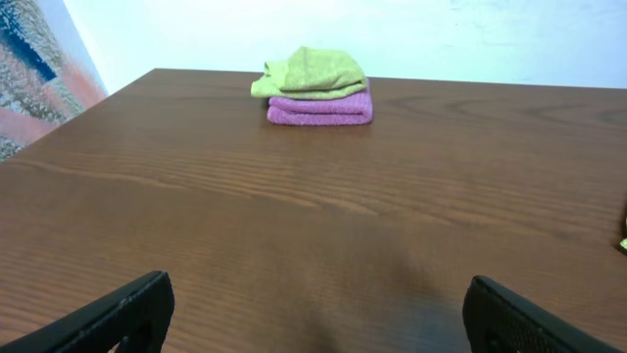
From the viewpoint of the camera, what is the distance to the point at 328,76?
45.5 centimetres

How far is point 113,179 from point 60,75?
0.511m

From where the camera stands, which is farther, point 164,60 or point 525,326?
point 164,60

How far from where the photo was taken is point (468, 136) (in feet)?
1.369

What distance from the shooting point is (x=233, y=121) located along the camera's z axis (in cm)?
48.6

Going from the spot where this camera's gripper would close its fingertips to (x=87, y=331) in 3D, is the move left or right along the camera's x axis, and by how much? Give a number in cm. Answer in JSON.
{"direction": "left", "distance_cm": 4.4}

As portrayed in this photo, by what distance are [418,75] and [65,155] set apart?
58.0 centimetres

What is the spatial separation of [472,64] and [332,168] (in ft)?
1.178

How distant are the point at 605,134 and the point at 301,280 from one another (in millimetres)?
432

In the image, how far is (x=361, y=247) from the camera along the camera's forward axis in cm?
29.0

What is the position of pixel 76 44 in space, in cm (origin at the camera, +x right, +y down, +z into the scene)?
(-54.0, -29.9, 71.1)

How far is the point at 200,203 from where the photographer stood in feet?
1.138

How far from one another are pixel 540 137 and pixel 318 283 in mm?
349

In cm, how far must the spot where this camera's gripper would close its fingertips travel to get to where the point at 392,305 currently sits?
17.5

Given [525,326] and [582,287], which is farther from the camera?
[582,287]

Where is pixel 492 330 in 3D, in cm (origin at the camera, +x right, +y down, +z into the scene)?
(4.5, 3.9, 8.1)

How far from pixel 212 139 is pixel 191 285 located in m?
0.233

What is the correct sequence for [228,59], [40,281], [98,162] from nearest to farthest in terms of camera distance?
1. [40,281]
2. [98,162]
3. [228,59]

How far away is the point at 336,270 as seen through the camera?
273 mm

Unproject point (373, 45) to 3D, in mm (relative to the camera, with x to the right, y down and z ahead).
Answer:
(105, -237, 572)

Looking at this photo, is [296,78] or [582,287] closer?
[582,287]

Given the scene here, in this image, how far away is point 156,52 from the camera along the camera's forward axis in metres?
0.680

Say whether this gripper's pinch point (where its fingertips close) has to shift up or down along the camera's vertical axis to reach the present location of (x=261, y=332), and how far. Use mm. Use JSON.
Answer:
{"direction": "down", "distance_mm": 82}

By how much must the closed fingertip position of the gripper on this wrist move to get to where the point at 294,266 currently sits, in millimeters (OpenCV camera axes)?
(-17, 44, 183)

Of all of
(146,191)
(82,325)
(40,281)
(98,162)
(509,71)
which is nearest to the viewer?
(82,325)

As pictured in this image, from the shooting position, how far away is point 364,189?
34.9 centimetres

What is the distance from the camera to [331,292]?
10.13 inches
